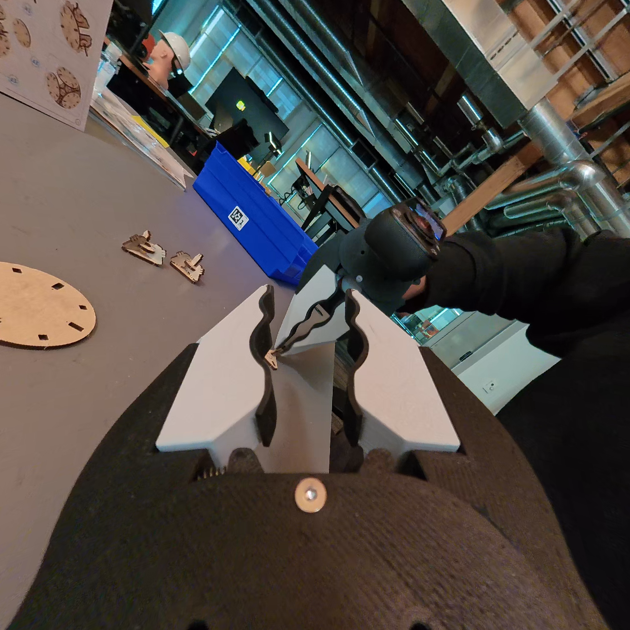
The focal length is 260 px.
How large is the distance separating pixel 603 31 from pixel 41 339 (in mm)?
3426

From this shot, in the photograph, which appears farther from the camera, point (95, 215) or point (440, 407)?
point (95, 215)

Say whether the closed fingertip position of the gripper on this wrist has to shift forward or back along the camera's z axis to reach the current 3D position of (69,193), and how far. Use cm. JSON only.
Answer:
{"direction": "forward", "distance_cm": 6.1}

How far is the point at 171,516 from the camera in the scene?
0.047 meters

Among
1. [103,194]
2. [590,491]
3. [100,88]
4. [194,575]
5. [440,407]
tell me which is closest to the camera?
[194,575]

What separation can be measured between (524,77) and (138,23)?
8.953 ft

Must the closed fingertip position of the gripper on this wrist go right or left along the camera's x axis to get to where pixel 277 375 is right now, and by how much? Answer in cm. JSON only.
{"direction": "left", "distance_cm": 3.8}

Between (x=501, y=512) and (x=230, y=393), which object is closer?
(x=501, y=512)

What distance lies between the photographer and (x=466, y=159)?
131.56 inches

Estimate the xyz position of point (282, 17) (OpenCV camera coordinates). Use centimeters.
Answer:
(-54.4, -495.9, 440.2)

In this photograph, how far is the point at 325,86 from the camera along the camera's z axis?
15.821ft

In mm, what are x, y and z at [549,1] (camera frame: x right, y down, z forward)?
(1868, -2501, 2106)

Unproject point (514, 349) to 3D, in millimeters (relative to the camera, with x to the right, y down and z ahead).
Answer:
(2002, 350, 2650)

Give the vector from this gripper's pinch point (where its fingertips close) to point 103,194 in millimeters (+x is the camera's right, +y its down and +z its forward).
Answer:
(-204, -102, 102)

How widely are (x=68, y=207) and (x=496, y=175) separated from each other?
11.043 ft

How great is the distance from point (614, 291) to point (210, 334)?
0.415 meters

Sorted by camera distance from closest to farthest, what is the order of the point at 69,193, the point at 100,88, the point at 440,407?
the point at 440,407 → the point at 69,193 → the point at 100,88

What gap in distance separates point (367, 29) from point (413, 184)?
2285 mm

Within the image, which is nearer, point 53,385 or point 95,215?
point 53,385

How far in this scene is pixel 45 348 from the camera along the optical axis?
0.118 metres

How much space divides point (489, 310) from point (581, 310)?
0.295ft

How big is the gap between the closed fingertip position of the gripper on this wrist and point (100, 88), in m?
0.653

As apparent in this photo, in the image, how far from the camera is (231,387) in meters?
0.077

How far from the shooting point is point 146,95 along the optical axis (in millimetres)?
2057

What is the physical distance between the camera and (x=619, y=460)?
185 millimetres

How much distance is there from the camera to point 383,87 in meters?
4.051

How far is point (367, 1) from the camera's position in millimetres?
3290
